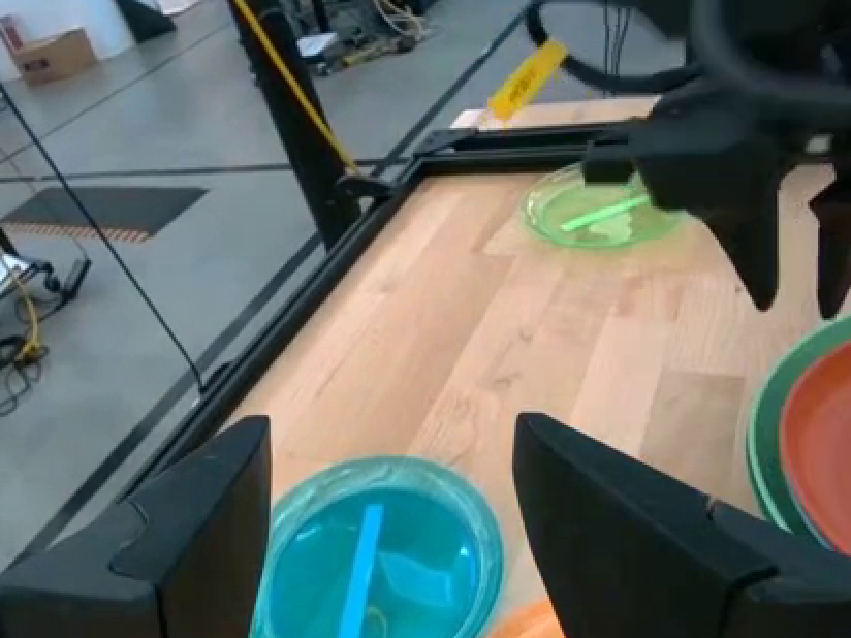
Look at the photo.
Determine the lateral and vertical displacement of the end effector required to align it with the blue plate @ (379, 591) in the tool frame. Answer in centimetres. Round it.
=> 2 right, then 20 down
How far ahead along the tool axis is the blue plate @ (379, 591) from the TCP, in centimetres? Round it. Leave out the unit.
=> 20
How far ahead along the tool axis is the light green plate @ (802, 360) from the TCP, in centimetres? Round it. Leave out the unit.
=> 24
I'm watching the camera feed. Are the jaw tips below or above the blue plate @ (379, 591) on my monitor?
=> above
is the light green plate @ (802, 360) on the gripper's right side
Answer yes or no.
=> yes
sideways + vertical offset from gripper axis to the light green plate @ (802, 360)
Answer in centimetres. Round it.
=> 24 right, then 8 down
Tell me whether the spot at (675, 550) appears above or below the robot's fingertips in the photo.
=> below
